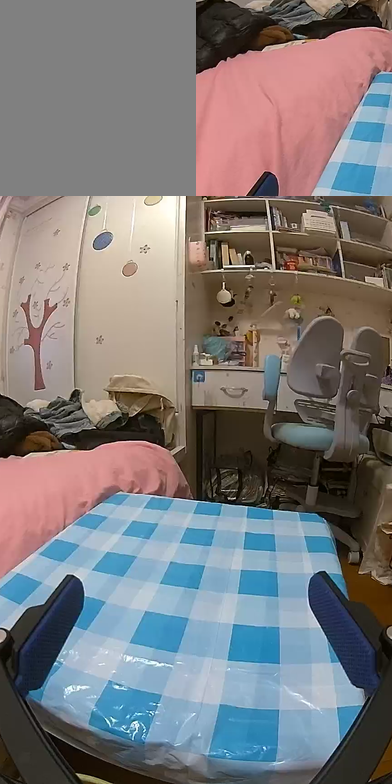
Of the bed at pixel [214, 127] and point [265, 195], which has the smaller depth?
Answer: point [265, 195]
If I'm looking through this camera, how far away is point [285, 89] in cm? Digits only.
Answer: 51.0
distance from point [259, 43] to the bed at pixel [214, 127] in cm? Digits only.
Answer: 61.2
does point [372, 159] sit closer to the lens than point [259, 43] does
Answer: yes
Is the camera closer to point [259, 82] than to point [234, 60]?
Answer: yes
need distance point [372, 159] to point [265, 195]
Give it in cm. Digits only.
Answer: 27.0
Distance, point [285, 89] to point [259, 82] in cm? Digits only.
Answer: 10.2
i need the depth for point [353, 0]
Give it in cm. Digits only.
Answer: 109.4
